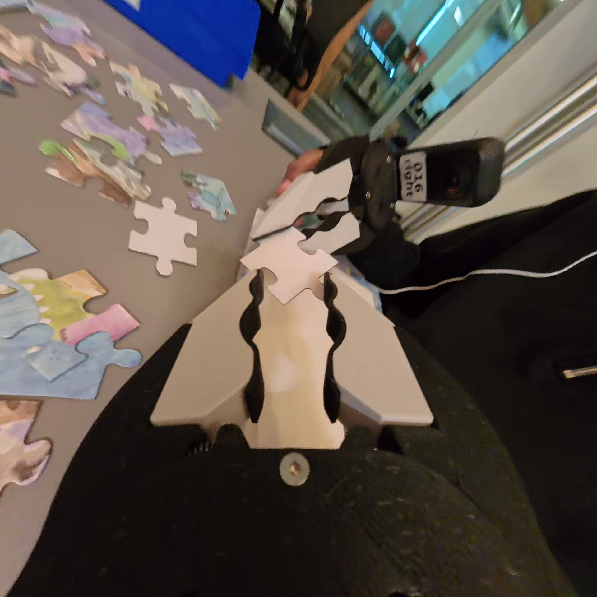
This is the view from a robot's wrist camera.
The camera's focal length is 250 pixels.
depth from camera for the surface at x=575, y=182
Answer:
6.6 feet.
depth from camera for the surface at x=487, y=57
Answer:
11.2 feet.
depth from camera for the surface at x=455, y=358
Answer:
0.9 feet.
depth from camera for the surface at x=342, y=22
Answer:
4.8 feet.
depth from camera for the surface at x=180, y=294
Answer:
0.6 feet.
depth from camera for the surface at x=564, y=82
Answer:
7.1 feet.
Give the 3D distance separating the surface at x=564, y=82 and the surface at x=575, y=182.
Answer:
3.1 feet.
